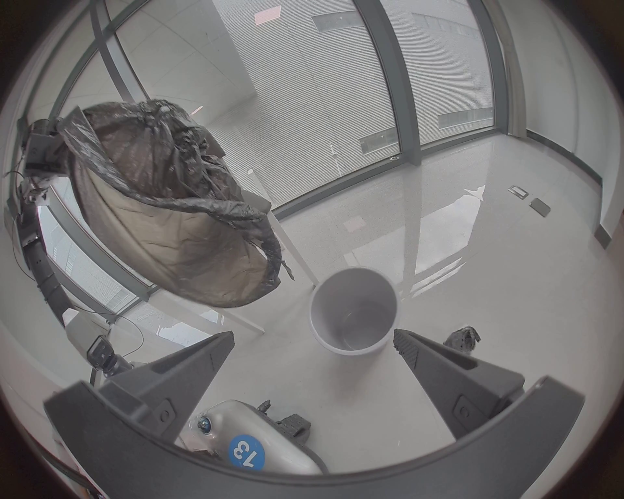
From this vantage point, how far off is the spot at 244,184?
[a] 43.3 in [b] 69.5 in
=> a
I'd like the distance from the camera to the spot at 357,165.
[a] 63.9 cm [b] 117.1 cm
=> b
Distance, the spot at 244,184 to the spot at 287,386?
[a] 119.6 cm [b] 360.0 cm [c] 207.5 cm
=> a
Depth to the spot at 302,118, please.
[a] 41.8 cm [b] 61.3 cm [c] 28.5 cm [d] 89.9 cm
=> d
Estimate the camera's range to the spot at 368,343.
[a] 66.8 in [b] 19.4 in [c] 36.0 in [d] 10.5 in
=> b
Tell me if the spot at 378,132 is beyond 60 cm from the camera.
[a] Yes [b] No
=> a
